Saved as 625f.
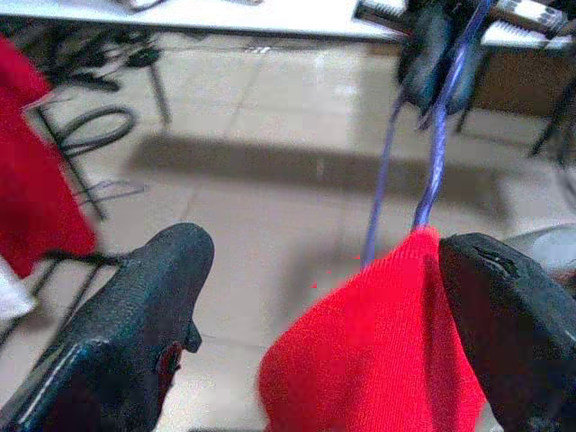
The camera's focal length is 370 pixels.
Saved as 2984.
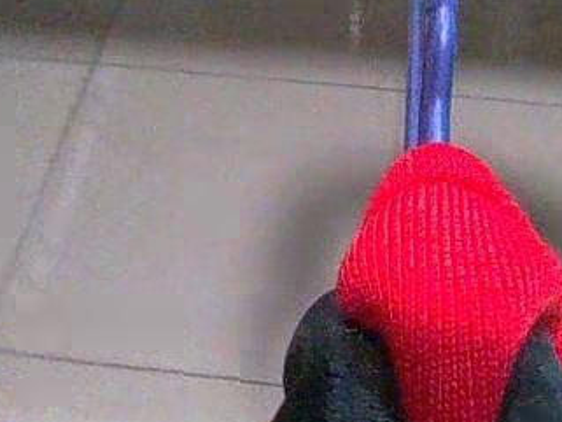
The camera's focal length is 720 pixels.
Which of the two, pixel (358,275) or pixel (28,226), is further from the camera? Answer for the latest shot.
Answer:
Pixel (28,226) is further away.
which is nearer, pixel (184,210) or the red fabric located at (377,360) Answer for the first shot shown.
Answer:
It looks like the red fabric located at (377,360) is nearer.
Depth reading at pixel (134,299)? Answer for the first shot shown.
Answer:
It's 62 mm away.
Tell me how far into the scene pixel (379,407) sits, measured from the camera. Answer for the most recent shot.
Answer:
The depth is 62 mm.
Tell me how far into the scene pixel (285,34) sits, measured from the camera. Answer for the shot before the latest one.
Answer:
Its depth is about 674 mm.
